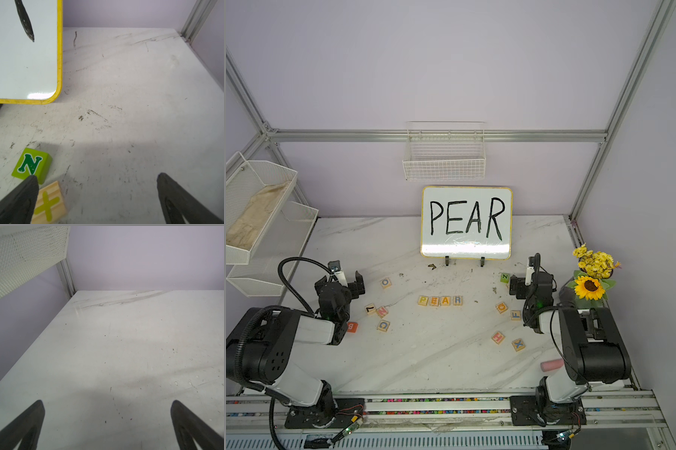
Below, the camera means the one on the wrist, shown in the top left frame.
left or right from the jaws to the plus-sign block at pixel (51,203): Left.
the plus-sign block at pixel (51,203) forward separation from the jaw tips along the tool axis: 0.7 centimetres.
